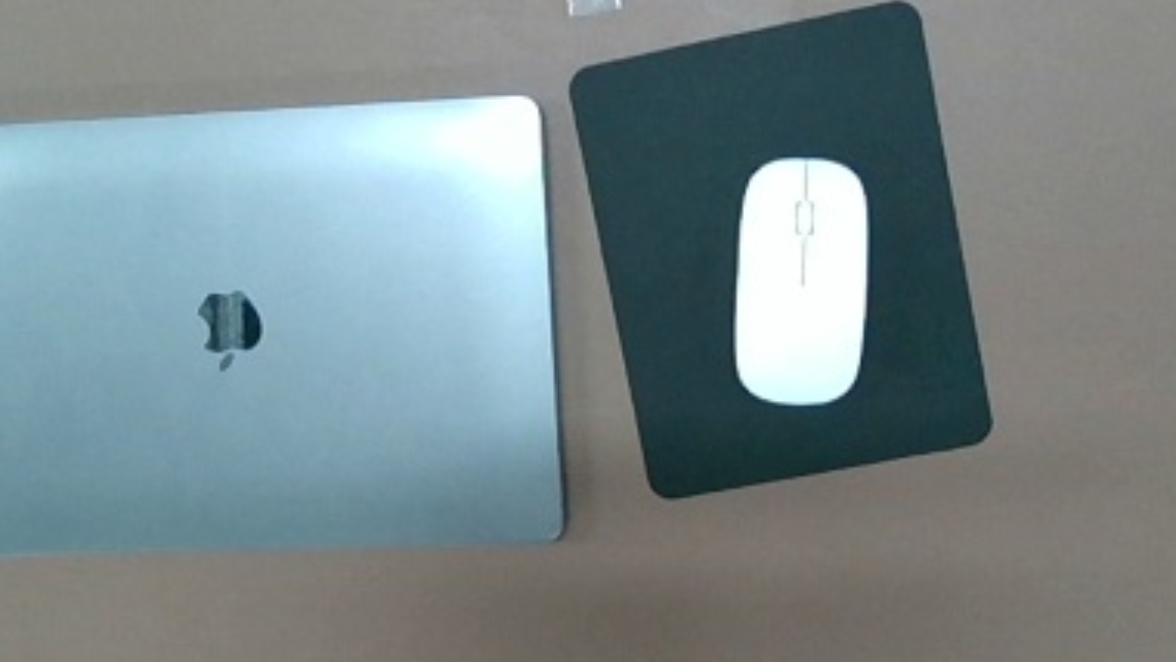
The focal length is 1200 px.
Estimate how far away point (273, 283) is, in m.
0.57
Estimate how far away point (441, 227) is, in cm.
55.8
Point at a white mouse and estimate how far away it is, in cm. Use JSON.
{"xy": [803, 233], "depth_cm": 55.3}
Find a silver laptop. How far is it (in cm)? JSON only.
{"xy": [236, 332], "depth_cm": 57.1}
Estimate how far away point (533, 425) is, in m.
0.57
